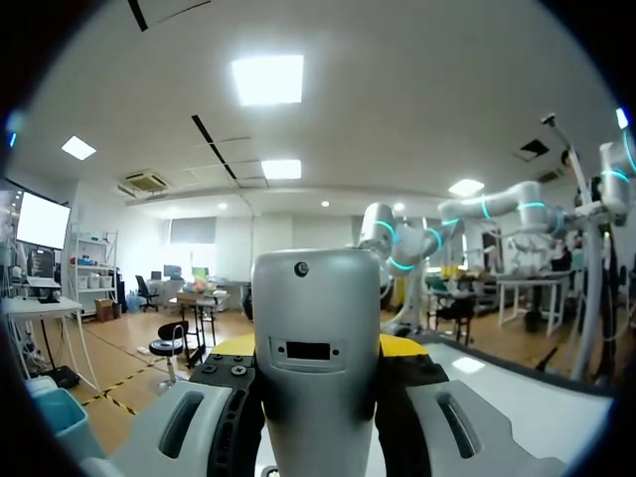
Which is further into the scene, the point at (x=310, y=196) or the point at (x=397, y=164)? Answer in JSON.
Answer: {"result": "point at (x=310, y=196)"}
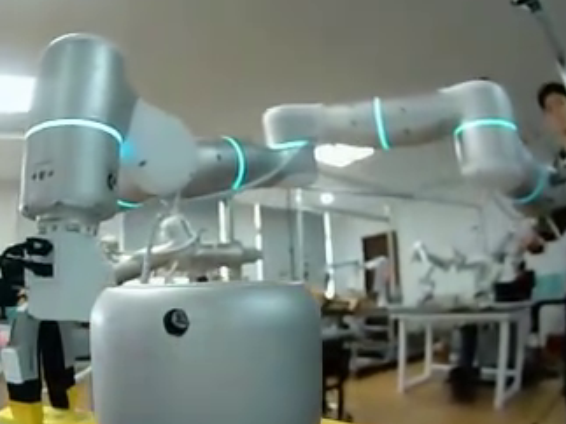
Which is further into the scene, the point at (x=35, y=23) or the point at (x=326, y=184)? Answer in JSON.
Answer: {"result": "point at (x=326, y=184)"}
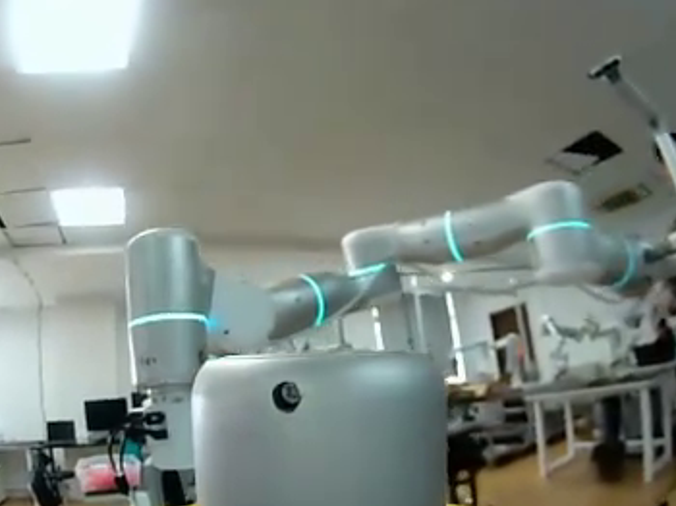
Which is further into the scene, the point at (x=526, y=236) or the point at (x=563, y=118)? Answer in JSON.
Answer: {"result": "point at (x=563, y=118)"}
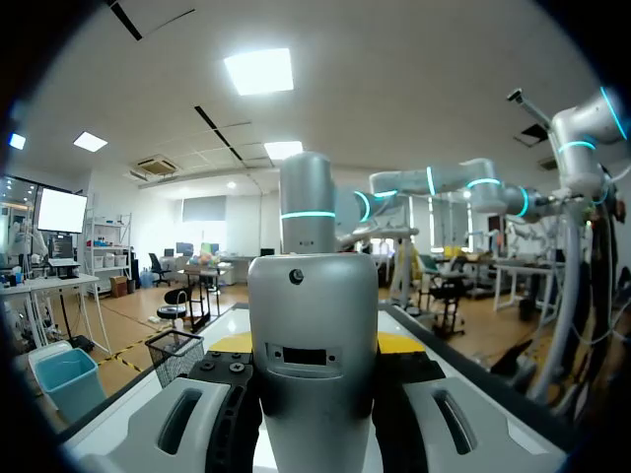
Which is further into the scene, the point at (x=206, y=84) or the point at (x=426, y=236)? Answer in JSON.
Answer: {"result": "point at (x=426, y=236)"}
